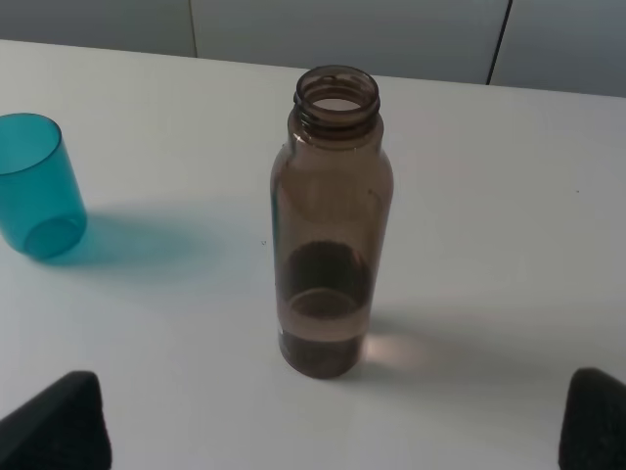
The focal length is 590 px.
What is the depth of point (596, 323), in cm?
44.9
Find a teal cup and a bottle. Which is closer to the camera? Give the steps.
Teal cup: at (34, 187), depth ≈ 42.0 cm
Bottle: at (332, 225), depth ≈ 29.6 cm
Depths: 29.6 < 42.0
Closer: bottle
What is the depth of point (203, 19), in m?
0.76
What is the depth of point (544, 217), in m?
0.52
